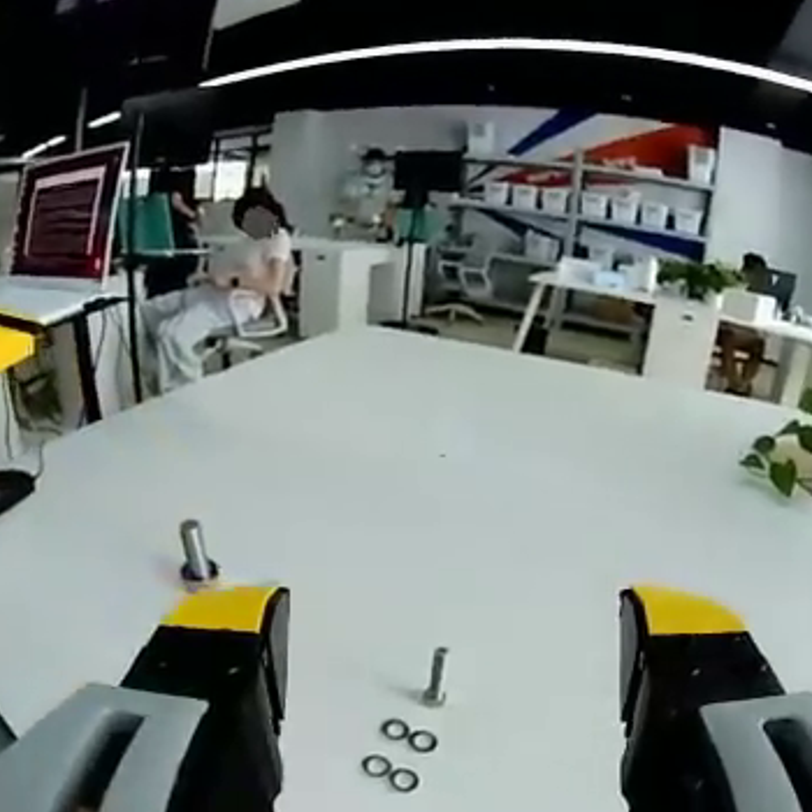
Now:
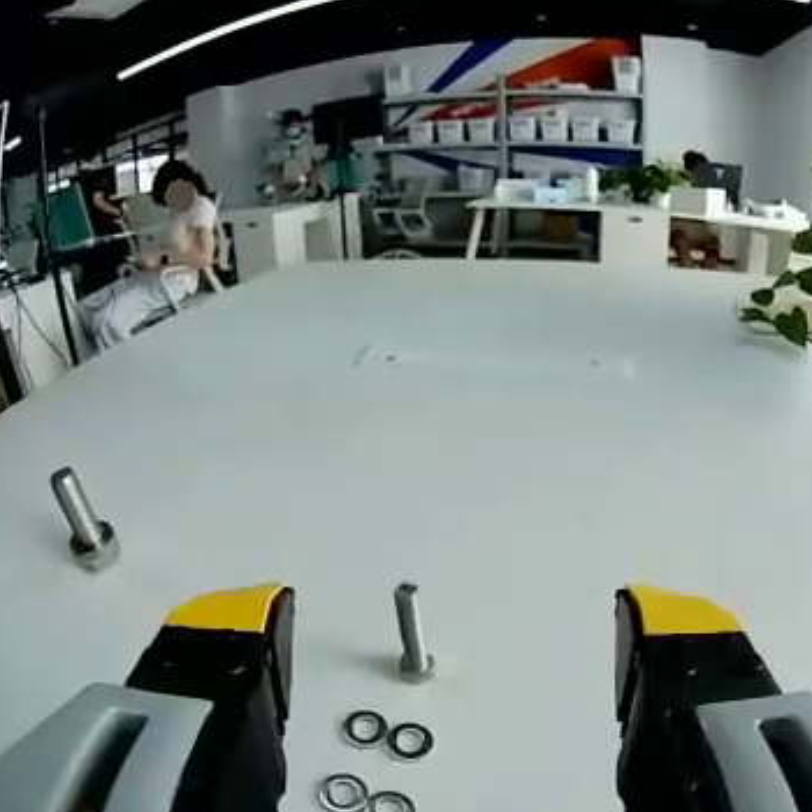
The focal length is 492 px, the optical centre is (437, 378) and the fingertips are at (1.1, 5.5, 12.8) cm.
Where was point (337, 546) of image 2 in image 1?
[383, 596]
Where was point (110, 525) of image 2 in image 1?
[216, 565]
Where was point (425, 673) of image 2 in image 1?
[441, 702]
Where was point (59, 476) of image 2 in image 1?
[187, 526]
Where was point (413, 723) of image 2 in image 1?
[427, 731]
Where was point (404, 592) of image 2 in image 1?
[440, 653]
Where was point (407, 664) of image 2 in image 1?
[429, 695]
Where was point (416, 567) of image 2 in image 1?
[443, 631]
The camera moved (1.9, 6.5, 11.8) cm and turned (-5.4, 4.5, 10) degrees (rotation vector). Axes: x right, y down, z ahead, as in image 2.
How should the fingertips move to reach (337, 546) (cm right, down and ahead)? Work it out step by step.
Same point in image 1: (383, 596)
Lens distortion: too large to triangulate
Depth by eye ≈ 27.8 cm
Right of the camera ≈ -6.0 cm
Down from the camera ≈ 10.0 cm
From the fingertips = (right, down, depth) − fingertips = (-6.0, 10.0, 27.8) − (1.1, 5.5, 12.8) = (-7.1, 4.5, 15.0) cm
Between the fingers? no
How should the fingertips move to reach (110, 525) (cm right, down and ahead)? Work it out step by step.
Same point in image 1: (216, 565)
Lens distortion: too large to triangulate
Depth by eye ≈ 26.0 cm
Right of the camera ≈ -21.5 cm
Down from the camera ≈ 9.7 cm
From the fingertips = (right, down, depth) − fingertips = (-21.5, 9.7, 26.0) − (1.1, 5.5, 12.8) = (-22.6, 4.2, 13.2) cm
Between the fingers? no
